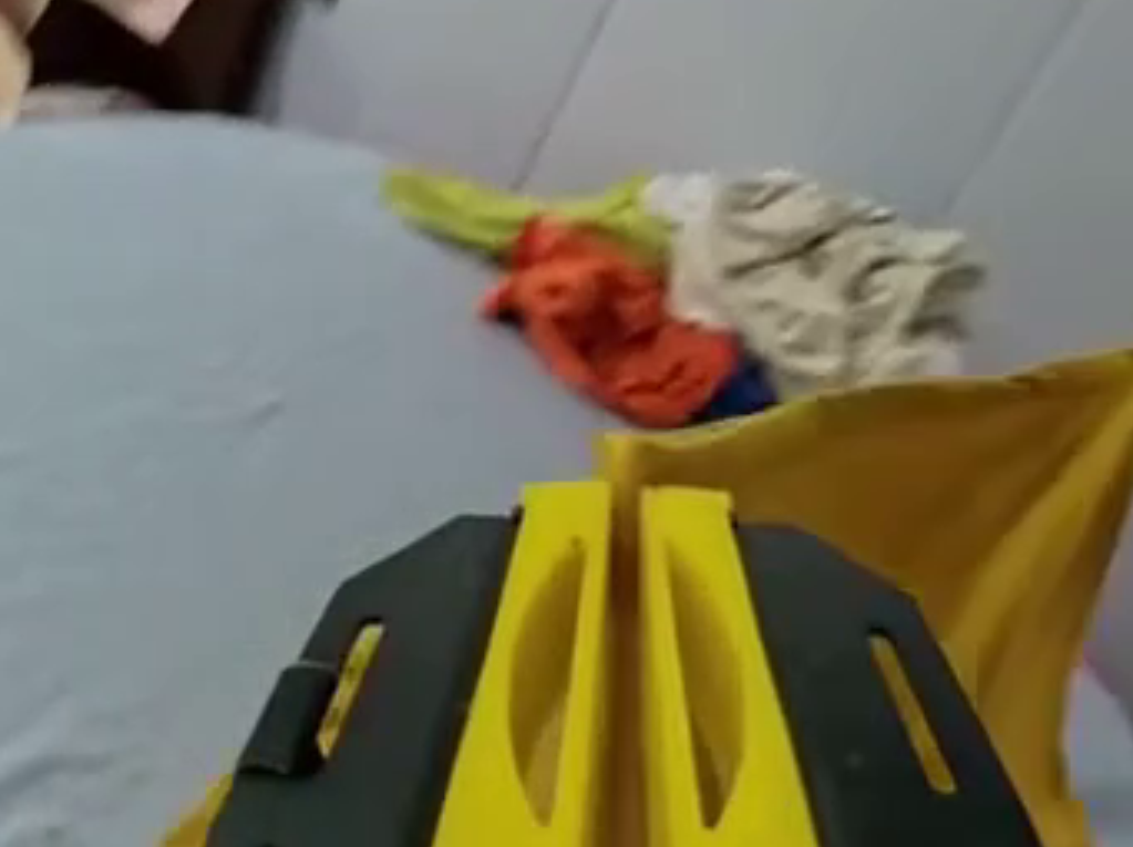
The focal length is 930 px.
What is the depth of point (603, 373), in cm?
103.1
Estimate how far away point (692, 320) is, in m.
1.096
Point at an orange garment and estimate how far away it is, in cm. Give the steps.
Position in the image: (589, 310)
Edge pixels: (562, 380), (656, 272)
Size in the image = sqrt((656 - 562)^2 + (380 - 272)^2) = 143 px
Actual size ≈ 16.1 cm
Distance from the camera = focal length * actual size / size in the image = 930 * 16.1 / 143 = 104.7 cm
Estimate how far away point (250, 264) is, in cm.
90.1
